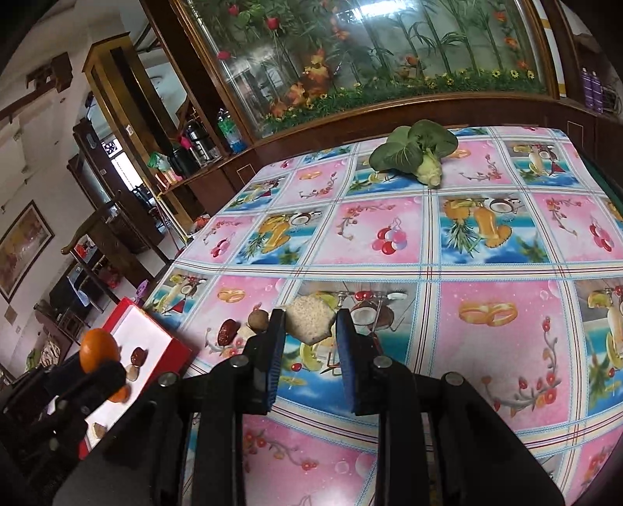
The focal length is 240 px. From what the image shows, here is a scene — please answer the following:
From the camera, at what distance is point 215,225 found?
479mm

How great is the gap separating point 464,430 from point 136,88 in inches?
102.36

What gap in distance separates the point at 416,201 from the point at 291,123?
1.17 meters

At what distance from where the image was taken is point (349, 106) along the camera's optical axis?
3.439ft

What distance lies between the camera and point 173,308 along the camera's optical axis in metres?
0.33

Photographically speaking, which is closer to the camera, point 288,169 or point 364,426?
point 364,426

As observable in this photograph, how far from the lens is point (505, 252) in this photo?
0.579 feet

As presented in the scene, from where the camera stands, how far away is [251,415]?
0.549ft

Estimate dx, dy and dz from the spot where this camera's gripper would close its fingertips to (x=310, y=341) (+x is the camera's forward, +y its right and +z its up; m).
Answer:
(-0.013, -0.001, -0.006)

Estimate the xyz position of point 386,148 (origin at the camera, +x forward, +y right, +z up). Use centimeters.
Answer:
(33.1, 12.0, 16.7)

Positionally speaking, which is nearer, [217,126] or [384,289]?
[384,289]

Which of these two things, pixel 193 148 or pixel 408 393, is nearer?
pixel 408 393

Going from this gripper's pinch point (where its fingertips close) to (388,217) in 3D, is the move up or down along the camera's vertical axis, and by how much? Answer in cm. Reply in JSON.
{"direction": "up", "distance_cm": 8.6}

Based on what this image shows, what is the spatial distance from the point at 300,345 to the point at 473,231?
0.702 ft

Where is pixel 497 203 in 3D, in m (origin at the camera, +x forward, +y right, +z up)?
(0.224, 0.233, 0.066)

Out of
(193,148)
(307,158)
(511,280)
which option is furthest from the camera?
(193,148)

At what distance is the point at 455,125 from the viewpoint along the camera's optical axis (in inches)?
33.36

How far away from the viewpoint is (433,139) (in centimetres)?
28.6

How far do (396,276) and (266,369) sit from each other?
173 mm

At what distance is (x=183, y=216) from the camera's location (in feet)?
6.57

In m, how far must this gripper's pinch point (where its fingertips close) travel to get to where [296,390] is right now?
0.09

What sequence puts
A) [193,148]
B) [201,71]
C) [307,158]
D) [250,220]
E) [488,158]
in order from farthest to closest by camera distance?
1. [193,148]
2. [201,71]
3. [307,158]
4. [250,220]
5. [488,158]

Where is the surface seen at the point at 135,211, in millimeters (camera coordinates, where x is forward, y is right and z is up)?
(2889, -2618, 678)

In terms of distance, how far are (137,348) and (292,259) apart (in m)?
0.25

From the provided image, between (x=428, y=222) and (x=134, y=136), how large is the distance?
2.29 metres

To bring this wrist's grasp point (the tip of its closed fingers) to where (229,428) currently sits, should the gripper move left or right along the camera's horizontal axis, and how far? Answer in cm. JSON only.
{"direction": "left", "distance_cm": 2.2}

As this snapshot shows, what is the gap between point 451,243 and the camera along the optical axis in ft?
0.71
